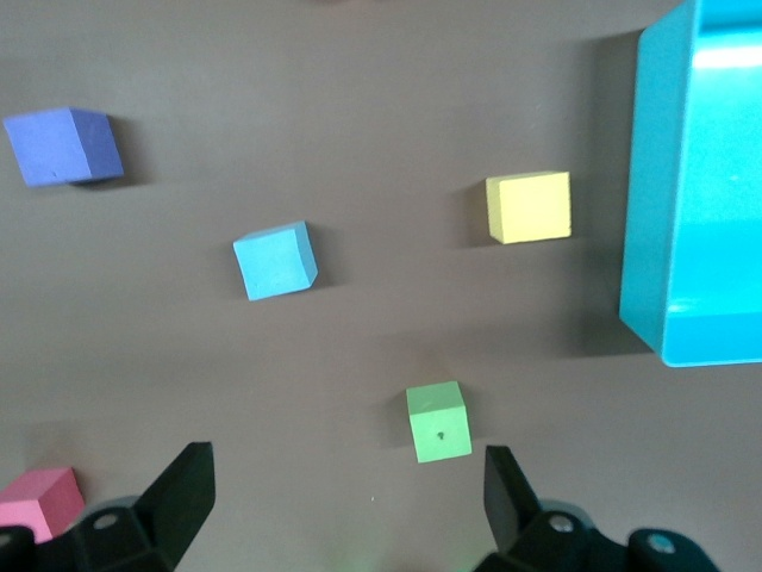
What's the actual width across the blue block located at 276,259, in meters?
0.073 m
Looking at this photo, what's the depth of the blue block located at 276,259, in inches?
17.4 in
